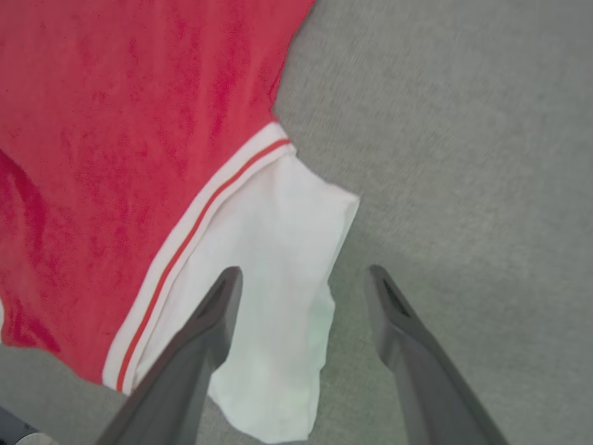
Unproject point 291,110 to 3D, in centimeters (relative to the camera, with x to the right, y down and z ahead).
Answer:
(-0.3, -6.3, 17.0)

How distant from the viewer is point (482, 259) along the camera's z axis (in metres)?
0.153

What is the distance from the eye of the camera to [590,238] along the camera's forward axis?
0.154 metres

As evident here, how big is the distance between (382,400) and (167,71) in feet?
0.695

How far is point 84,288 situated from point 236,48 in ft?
0.519

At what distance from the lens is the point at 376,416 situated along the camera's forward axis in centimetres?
14.9

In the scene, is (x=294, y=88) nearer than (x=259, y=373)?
No

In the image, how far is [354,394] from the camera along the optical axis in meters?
0.151

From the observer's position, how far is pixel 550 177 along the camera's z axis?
0.525 ft

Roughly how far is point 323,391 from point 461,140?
0.150 metres

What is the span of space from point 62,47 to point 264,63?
0.130 metres

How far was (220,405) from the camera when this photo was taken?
5.79 inches

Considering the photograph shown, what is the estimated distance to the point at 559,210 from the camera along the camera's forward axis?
6.17 inches

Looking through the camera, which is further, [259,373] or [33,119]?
[33,119]

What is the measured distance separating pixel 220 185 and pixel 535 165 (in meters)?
0.167

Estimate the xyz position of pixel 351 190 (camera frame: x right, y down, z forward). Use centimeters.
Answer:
(2.9, -1.7, 16.2)

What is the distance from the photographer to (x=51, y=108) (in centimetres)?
17.8

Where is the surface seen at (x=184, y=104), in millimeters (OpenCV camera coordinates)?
(-63, -66, 171)

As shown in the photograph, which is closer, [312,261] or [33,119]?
[312,261]

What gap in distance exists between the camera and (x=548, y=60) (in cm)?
17.5

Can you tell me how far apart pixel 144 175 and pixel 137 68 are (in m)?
0.066
